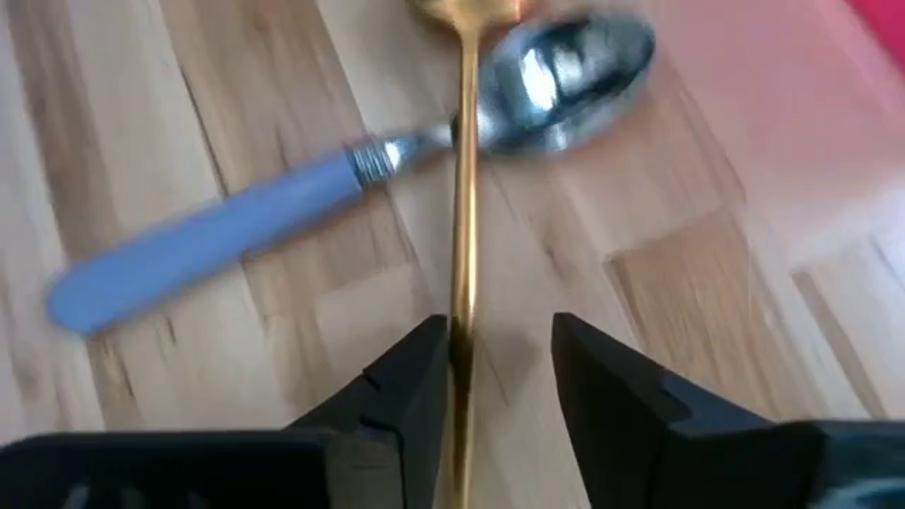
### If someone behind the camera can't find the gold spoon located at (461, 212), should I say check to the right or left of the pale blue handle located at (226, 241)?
right

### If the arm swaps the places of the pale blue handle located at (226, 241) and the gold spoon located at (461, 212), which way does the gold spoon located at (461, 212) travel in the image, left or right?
left

